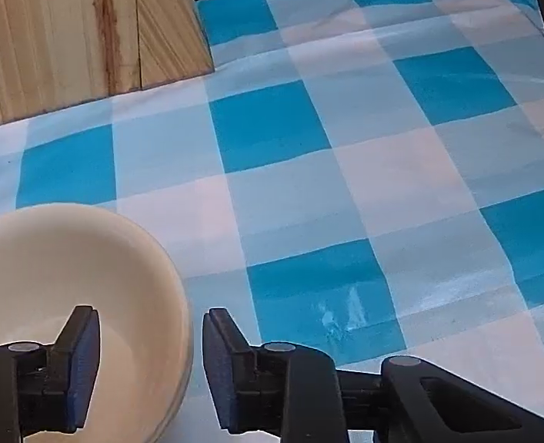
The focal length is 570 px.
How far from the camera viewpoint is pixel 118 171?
0.296 m

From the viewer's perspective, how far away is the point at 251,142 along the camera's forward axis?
30.0 cm

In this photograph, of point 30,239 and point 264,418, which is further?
point 30,239

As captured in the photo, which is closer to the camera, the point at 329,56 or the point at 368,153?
the point at 368,153

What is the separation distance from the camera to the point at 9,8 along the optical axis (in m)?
0.275

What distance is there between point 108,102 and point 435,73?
7.70 inches

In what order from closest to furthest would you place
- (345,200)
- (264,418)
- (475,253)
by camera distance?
(264,418), (475,253), (345,200)

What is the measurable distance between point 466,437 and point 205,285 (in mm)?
187

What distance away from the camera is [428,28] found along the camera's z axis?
0.345 m

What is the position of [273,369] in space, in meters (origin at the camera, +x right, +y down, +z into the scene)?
(0.001, 0.027, 0.103)

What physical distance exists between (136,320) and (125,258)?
0.062 feet

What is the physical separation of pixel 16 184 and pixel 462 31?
287mm

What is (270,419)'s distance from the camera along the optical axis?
3.89 inches

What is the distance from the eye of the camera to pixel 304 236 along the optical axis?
10.24 inches

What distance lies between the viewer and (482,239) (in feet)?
0.816

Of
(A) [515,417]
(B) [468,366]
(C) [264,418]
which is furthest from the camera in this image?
(B) [468,366]

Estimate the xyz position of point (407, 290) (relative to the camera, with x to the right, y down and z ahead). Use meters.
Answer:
(0.058, 0.029, 0.238)

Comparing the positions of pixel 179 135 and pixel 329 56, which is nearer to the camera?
pixel 179 135

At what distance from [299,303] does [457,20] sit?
225 mm

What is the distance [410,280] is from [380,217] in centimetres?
3.5

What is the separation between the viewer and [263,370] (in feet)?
0.341

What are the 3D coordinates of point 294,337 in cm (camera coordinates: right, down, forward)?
(1.0, 4.6, 23.0)

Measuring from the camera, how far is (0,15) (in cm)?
27.6
